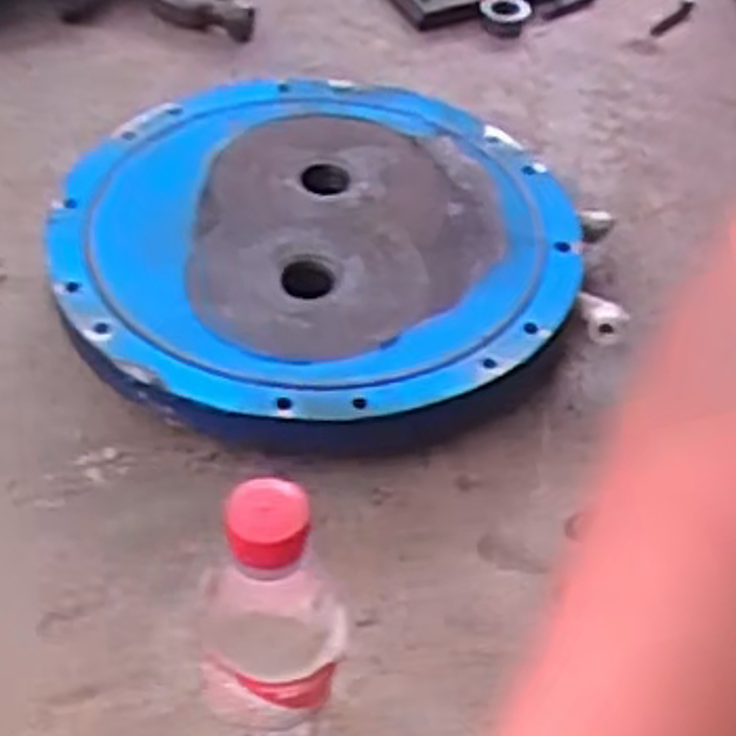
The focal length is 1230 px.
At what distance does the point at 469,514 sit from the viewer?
0.756m

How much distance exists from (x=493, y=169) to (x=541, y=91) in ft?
0.754

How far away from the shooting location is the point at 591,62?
119.0 centimetres

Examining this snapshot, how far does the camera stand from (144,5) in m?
1.266

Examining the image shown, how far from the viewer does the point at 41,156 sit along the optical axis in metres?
1.042

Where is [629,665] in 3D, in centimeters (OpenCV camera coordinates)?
(5.9, 6.7, 27.5)

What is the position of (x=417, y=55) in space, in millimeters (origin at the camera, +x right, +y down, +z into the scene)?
(49, -307, 1226)

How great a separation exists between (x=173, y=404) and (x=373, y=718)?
225mm

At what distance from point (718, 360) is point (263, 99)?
0.741 metres

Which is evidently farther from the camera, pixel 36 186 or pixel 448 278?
pixel 36 186

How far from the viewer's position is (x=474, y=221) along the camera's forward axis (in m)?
0.892

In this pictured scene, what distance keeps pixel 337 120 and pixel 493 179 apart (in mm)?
138

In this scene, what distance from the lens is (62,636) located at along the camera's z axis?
683mm

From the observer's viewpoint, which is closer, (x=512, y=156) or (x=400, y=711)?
(x=400, y=711)

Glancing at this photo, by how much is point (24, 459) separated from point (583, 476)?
354 millimetres

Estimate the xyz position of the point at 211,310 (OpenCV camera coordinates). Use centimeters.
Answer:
(-10.2, -3.7, 80.1)

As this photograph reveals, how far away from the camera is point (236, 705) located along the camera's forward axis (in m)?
0.506

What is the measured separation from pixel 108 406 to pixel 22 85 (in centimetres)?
45.0

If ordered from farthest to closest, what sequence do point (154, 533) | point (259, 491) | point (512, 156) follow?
1. point (512, 156)
2. point (154, 533)
3. point (259, 491)

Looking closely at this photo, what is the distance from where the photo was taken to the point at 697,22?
1.274m

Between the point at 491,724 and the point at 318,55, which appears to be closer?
the point at 491,724

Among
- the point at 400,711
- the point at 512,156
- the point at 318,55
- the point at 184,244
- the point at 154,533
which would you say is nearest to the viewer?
the point at 400,711

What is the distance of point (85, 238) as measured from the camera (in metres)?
0.845
